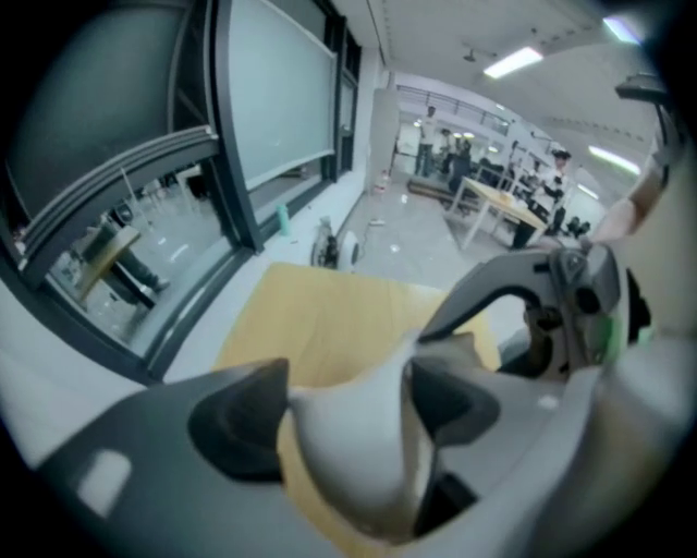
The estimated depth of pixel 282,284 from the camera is 38.0 cm.
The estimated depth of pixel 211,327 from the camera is 64.2 cm.
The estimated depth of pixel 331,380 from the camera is 25.3 cm.
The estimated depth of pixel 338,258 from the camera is 119.3 cm.
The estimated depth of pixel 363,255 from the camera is 164.2 cm.
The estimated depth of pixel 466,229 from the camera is 228.6 cm.
